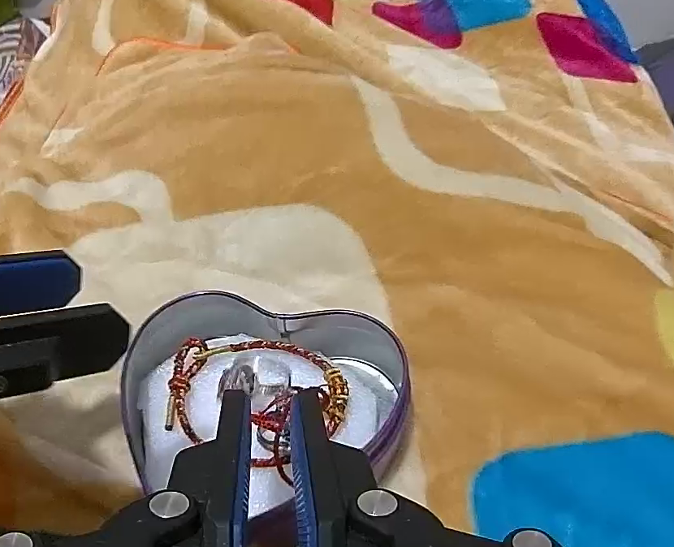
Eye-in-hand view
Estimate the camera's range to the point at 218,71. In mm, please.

295 millimetres

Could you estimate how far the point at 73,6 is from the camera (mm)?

503 millimetres

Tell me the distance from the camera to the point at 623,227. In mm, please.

282 millimetres

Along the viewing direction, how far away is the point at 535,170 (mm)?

278 millimetres

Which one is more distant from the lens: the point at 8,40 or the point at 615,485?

the point at 8,40

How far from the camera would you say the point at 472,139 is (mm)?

281 millimetres

